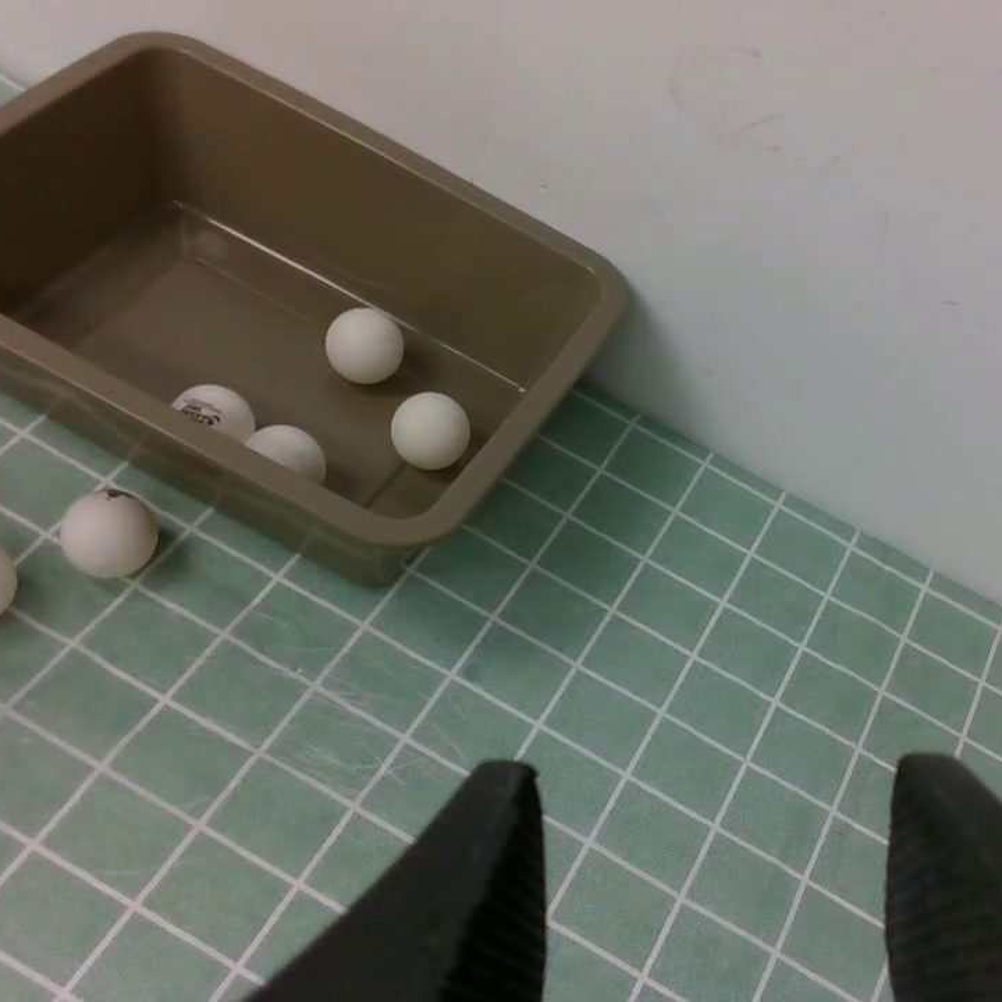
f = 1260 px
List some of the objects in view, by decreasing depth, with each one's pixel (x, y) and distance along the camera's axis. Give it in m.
- white ball: [363, 345]; 0.664 m
- white ball: [429, 430]; 0.628 m
- white ball: [221, 408]; 0.606 m
- white ball: [291, 447]; 0.602 m
- white ball: [107, 533]; 0.548 m

